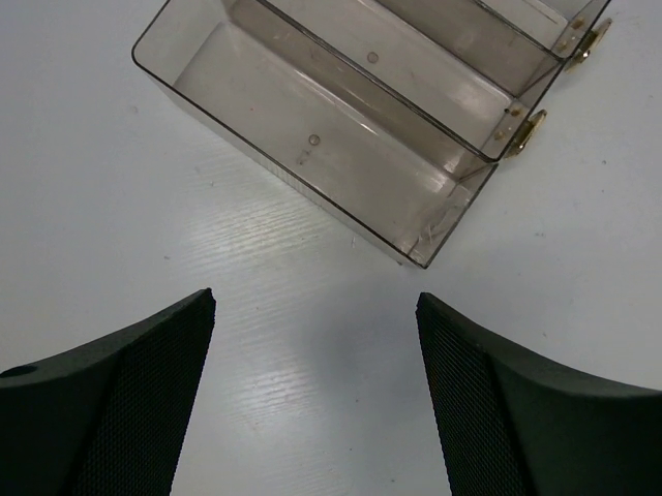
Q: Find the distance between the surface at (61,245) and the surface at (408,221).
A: 10.4 inches
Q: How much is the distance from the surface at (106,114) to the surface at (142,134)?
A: 1.3 inches
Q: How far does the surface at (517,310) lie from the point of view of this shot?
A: 12.2 inches
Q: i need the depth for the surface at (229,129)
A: 10.4 inches
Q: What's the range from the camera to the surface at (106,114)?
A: 12.1 inches
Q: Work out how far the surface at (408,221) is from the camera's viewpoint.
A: 12.1 inches
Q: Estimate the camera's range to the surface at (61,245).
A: 12.0 inches
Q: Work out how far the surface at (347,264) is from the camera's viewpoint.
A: 12.1 inches
